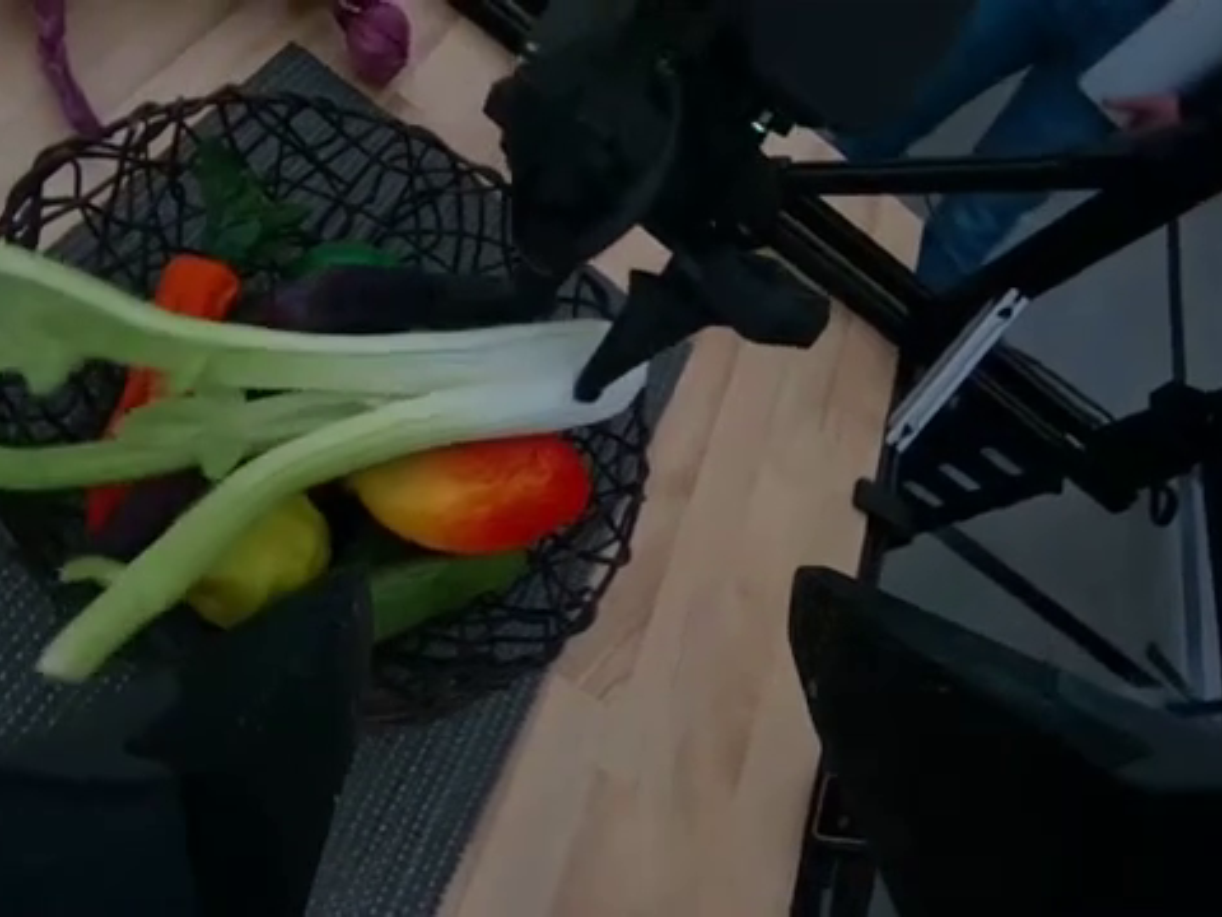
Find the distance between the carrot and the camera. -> 15.5 inches.
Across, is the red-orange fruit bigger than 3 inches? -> No.
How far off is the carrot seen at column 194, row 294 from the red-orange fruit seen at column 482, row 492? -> 6.7 inches.
